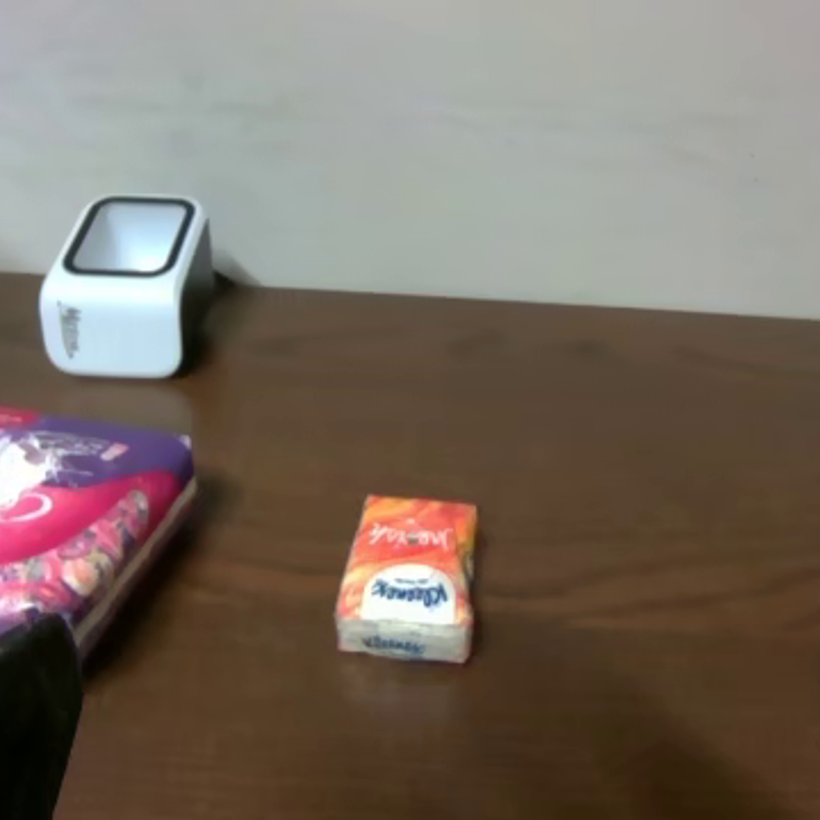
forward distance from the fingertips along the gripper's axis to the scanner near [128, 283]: 0.37 metres
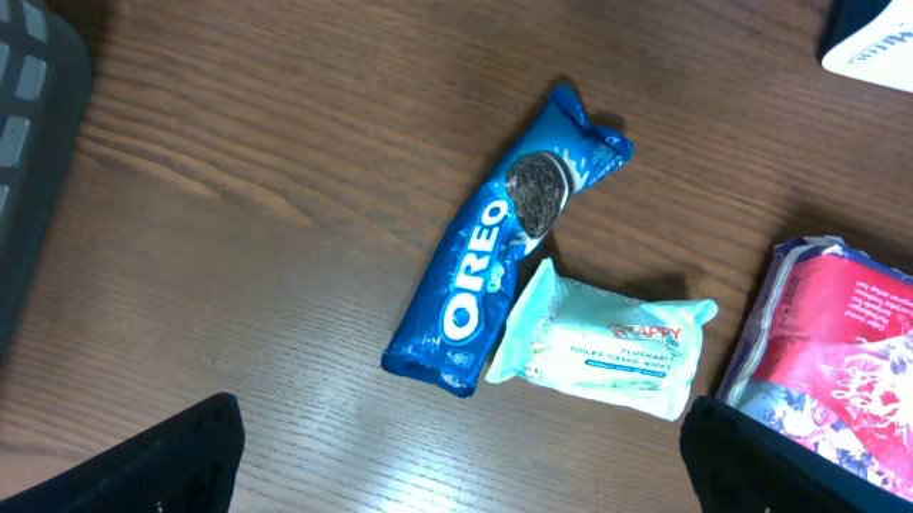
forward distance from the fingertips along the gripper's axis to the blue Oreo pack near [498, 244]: 0.17 metres
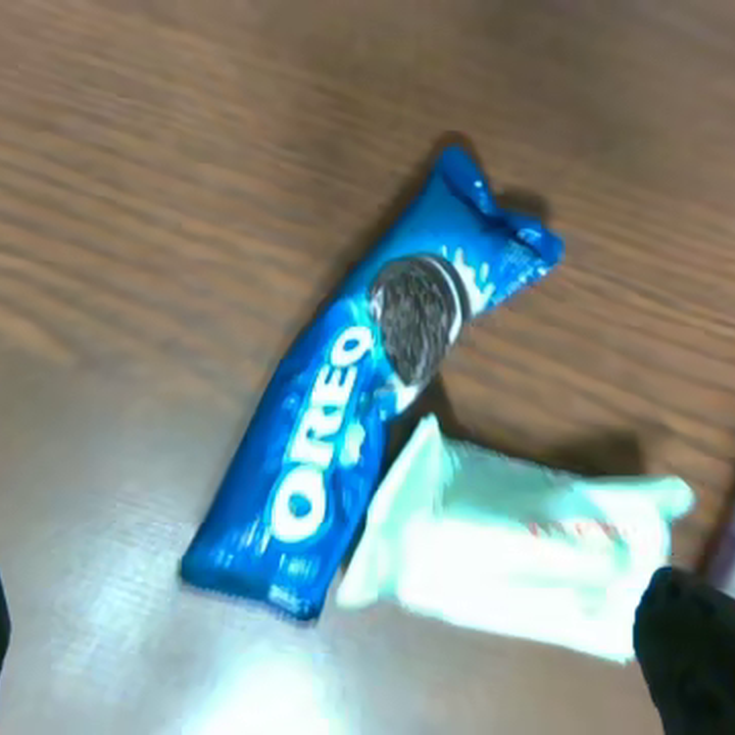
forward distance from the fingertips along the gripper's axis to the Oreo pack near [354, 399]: 0.15 metres
